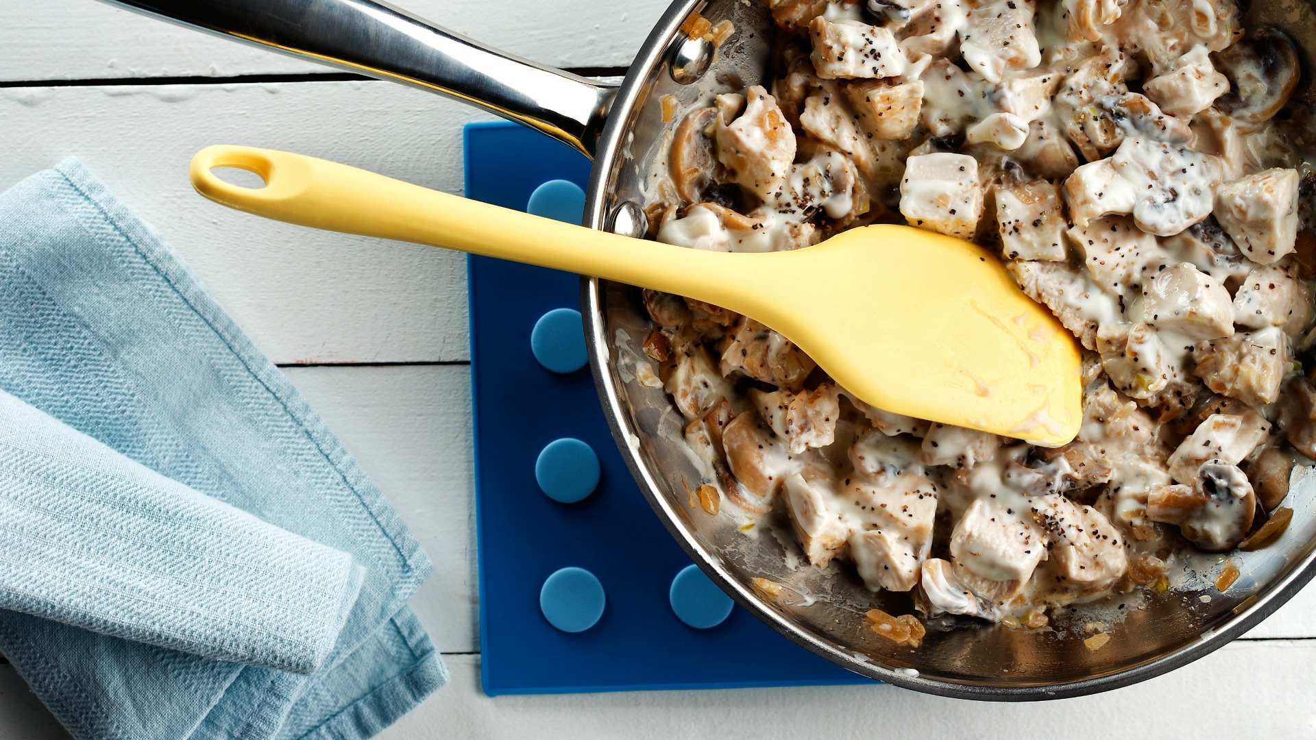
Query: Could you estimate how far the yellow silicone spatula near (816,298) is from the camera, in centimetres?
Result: Around 33.5 cm.
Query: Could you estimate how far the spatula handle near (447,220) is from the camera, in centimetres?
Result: Around 29.4 cm.
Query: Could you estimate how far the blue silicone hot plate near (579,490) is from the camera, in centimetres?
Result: Around 40.2 cm.
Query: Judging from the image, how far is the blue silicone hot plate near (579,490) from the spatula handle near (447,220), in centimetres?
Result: Around 13.8 cm.
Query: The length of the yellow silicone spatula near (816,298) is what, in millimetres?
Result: Around 271 mm.
